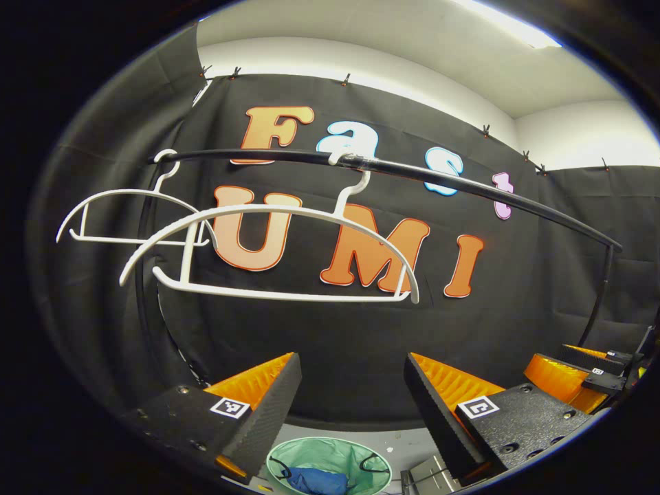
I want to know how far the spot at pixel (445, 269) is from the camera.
Roughly 775 millimetres.
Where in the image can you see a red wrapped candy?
I can't spot any red wrapped candy.
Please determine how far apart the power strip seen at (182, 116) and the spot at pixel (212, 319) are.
This photo doesn't show any power strip.
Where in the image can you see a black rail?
(398, 172)
